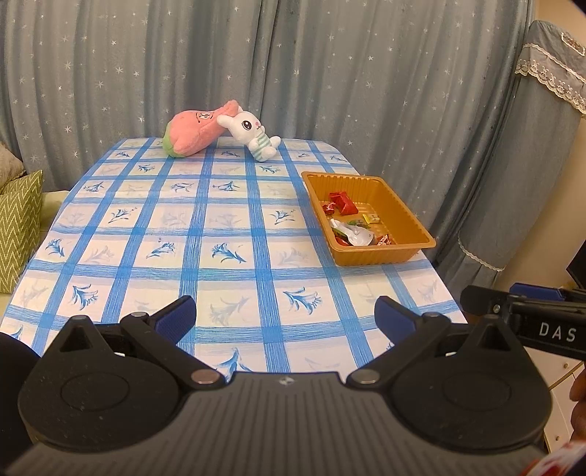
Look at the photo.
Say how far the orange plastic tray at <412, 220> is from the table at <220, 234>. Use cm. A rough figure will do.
39

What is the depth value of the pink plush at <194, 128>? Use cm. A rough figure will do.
69

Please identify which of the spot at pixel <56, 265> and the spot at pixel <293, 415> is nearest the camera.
spot at pixel <293, 415>

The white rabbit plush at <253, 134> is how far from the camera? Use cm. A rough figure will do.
72

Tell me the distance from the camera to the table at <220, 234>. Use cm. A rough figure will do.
51

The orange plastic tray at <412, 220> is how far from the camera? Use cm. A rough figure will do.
52

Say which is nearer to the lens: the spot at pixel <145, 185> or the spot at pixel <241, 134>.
spot at pixel <145, 185>

